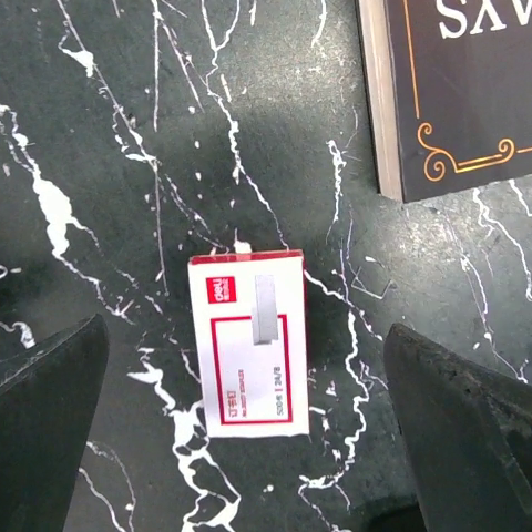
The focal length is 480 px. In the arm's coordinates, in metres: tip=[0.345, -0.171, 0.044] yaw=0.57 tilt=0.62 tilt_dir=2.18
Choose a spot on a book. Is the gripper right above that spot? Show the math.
Book: pixel (521, 88)
Where the gripper would land: (244, 308)
Offset right in the picture ≈ 0.082 m
Offset up in the picture ≈ 0.072 m
Picture right, in the arm's axes = (cos(yaw), sin(yaw)) = (cos(0.57), sin(0.57)) = (0.842, 0.540)
Picture up, in the arm's axes = (-sin(yaw), cos(yaw)) = (-0.540, 0.842)
Move = offset right × picture right + offset up × picture up = 0.082 × (0.842, 0.540) + 0.072 × (-0.540, 0.842) = (0.030, 0.105) m
Target = tip + move = (0.345, -0.171) + (0.030, 0.105) = (0.375, -0.066) m
Length of the move = √(0.030² + 0.105²) = 0.109 m
Lined up (within 0.02 m)? 0.109 ≥ 0.02, so no
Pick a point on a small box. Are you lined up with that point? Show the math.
Small box: pixel (246, 285)
Where the gripper would land: (244, 308)
Offset right in the picture ≈ 0.000 m
Offset up in the picture ≈ 0.008 m
Picture right, in the arm's axes = (cos(yaw), sin(yaw)) = (cos(0.57), sin(0.57)) = (0.842, 0.540)
Picture up, in the arm's axes = (-sin(yaw), cos(yaw)) = (-0.540, 0.842)
Move = offset right × picture right + offset up × picture up = 0.000 × (0.842, 0.540) + 0.008 × (-0.540, 0.842) = (-0.004, 0.007) m
Target = tip + move = (0.345, -0.171) + (-0.004, 0.007) = (0.341, -0.164) m
Length of the move = √((-0.004)² + 0.007²) = 0.008 m
Lined up (within 0.02 m)? 0.008 < 0.02, so yes
